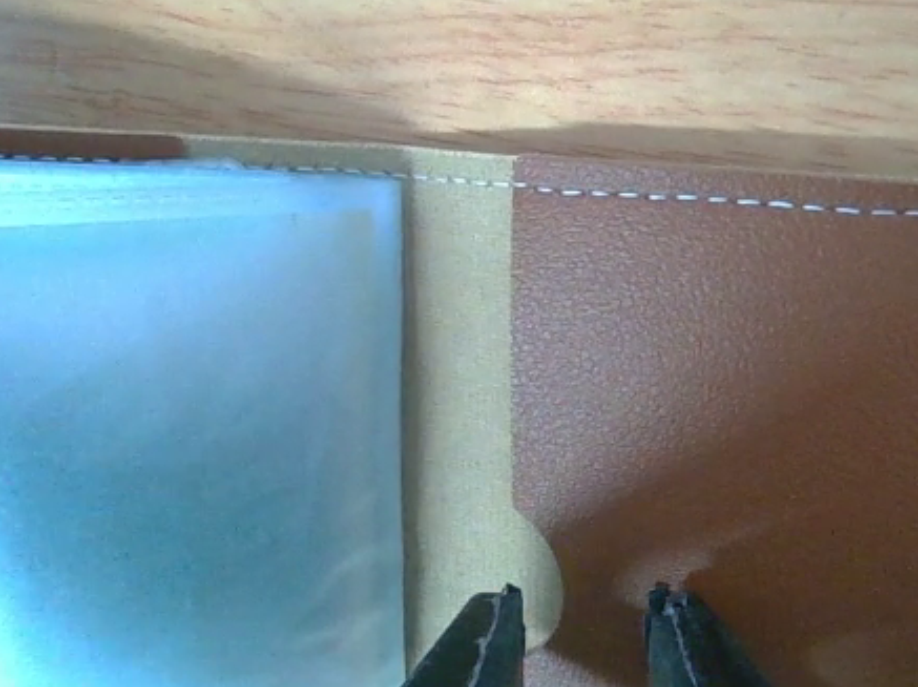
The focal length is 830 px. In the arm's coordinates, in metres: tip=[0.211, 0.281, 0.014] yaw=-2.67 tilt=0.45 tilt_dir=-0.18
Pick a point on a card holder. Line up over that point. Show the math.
Card holder: at (818, 417)
Going straight down, the gripper lands at: (600, 617)
Offset right in the picture: about 0.023 m
Offset up in the picture: about 0.028 m
Picture right, in the arm's axes = (cos(yaw), sin(yaw)) = (cos(-2.67), sin(-2.67)) = (-0.891, -0.454)
Picture up, in the arm's axes = (-sin(yaw), cos(yaw)) = (0.454, -0.891)
Move = offset right * picture right + offset up * picture up = 0.023 * (-0.891, -0.454) + 0.028 * (0.454, -0.891) = (-0.008, -0.035) m
New position = tip + move = (0.211, 0.281) + (-0.008, -0.035) = (0.203, 0.246) m
Distance to move = sqrt((-0.008)^2 + (-0.035)^2) = 0.036 m
Already lined up (within 0.02 m)? 0.036 >= 0.02, so no
